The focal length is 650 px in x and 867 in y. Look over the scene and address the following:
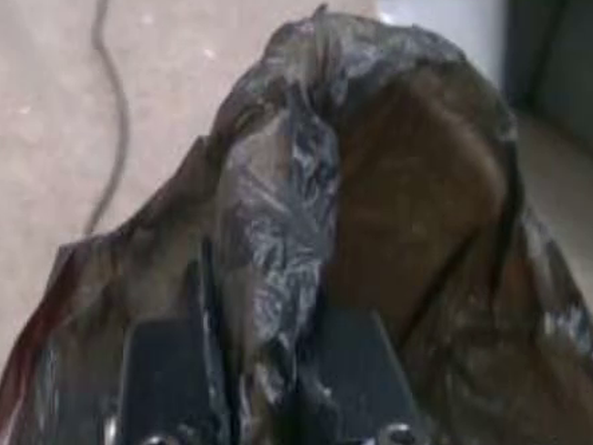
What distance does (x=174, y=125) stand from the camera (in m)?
0.912

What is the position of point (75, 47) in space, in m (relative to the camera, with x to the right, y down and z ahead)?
(-0.337, -0.200, 0.971)

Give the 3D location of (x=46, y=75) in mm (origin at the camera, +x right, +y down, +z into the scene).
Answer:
(-364, -161, 918)

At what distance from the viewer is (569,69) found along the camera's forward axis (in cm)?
98.6

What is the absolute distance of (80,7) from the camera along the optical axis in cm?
103.1

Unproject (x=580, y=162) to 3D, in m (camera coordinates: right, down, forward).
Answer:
(0.394, -0.061, 1.015)

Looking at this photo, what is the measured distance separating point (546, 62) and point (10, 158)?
0.747m

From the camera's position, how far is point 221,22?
108.8 centimetres

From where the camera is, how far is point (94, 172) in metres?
0.825

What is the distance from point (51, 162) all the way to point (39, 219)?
82 mm

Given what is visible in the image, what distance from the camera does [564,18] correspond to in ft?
3.158

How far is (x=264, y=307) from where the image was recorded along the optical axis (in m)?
0.121

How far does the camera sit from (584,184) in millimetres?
990

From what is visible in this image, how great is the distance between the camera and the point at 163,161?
858 mm
